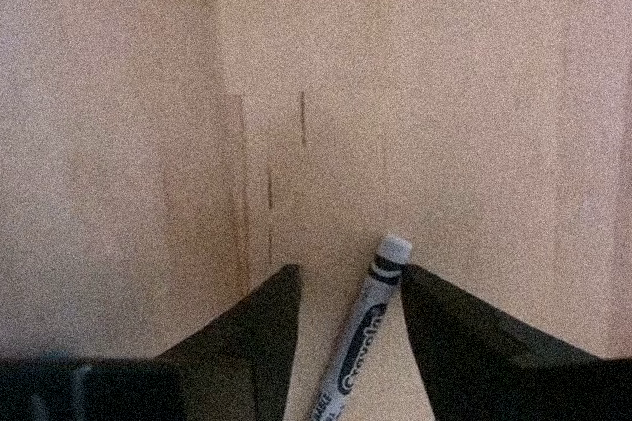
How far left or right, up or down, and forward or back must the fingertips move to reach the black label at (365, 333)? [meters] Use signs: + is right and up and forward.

[+0.002, -0.011, -0.011]

